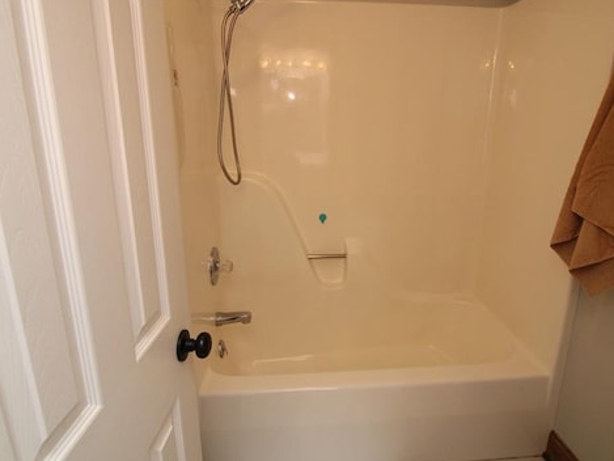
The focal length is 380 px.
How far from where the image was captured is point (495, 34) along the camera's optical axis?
70.7 inches

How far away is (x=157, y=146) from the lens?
688mm

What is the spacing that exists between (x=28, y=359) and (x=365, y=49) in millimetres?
1829

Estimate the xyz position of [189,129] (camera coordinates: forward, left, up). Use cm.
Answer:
(141, 43, 37)

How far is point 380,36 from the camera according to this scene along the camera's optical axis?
71.0 inches

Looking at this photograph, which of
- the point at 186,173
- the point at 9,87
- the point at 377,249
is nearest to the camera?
the point at 9,87

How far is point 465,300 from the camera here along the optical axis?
6.76 feet

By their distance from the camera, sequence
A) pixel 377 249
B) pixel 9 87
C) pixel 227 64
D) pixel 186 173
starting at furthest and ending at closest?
1. pixel 377 249
2. pixel 227 64
3. pixel 186 173
4. pixel 9 87

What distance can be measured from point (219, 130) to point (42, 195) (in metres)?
1.40

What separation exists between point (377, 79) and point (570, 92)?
0.84m

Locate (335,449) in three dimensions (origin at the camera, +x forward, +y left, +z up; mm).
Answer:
(1465, -117, -862)

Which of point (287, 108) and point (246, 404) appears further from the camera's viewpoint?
point (287, 108)

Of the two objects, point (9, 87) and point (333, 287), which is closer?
point (9, 87)

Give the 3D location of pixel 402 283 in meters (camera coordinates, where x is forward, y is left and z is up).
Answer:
(2.09, -0.54, -0.30)

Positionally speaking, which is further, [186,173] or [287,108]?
[287,108]

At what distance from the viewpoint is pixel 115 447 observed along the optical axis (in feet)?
1.88

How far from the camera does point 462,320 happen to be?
2.00 metres

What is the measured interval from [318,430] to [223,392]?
395 mm

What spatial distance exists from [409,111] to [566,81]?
2.32ft

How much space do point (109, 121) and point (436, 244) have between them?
1.82 m

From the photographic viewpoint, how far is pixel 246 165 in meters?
1.92

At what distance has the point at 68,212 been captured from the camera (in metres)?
0.46

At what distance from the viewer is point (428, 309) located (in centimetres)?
209
